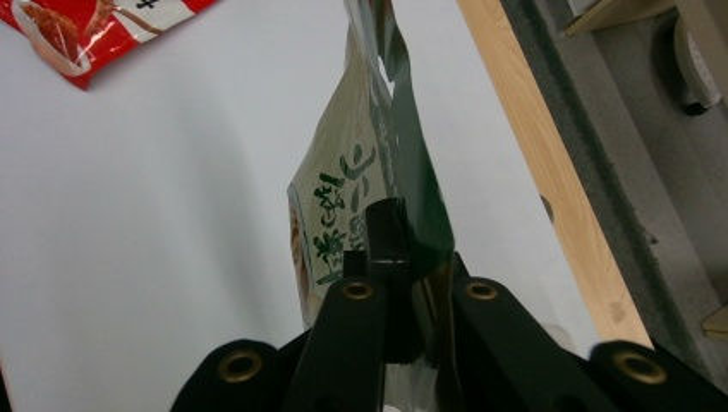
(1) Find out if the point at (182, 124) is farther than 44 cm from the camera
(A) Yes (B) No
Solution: (B)
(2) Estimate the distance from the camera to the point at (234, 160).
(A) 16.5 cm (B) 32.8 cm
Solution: (B)
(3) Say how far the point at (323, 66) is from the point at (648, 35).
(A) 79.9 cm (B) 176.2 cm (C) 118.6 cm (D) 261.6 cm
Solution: (B)
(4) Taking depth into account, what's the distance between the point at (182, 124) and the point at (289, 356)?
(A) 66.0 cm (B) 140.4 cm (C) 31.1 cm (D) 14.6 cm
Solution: (C)
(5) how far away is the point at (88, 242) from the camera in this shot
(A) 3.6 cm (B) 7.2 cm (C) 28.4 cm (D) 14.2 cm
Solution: (C)
